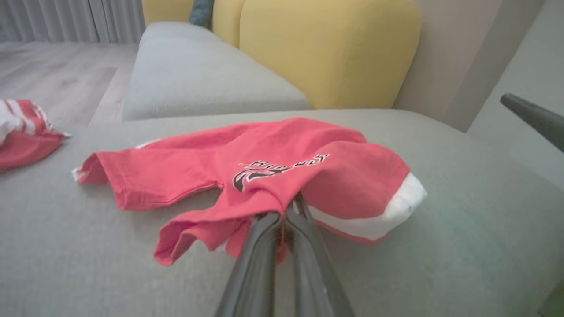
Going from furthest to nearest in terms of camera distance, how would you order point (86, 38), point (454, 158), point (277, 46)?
point (86, 38), point (277, 46), point (454, 158)

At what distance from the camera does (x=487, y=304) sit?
203 mm

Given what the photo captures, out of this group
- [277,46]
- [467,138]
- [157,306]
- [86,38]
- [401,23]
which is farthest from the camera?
[86,38]

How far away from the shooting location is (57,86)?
136.5cm

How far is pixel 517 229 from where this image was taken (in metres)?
0.284

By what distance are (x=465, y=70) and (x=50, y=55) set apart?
3.188 metres

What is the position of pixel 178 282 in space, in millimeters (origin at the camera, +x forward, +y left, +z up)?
(169, 83, -91)

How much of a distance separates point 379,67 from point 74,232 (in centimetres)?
79.7

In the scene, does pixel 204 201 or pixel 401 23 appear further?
pixel 401 23

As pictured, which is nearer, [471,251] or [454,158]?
[471,251]

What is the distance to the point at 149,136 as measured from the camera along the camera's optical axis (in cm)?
33.0

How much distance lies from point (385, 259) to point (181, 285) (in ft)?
0.622

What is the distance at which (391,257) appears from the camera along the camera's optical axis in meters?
0.218

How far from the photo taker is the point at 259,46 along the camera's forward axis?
116.1 cm

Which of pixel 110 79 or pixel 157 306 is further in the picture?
pixel 110 79

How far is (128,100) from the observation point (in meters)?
0.555

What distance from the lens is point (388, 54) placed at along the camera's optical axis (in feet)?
2.178

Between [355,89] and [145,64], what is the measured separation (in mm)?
746

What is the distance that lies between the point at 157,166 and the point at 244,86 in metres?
0.507

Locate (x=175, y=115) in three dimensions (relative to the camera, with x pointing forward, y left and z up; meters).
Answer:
(0.547, 0.273, 0.135)

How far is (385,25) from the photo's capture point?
1.996ft

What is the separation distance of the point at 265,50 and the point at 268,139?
1047mm

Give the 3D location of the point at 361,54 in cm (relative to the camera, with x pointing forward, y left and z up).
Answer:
(63.4, -23.8, 33.8)
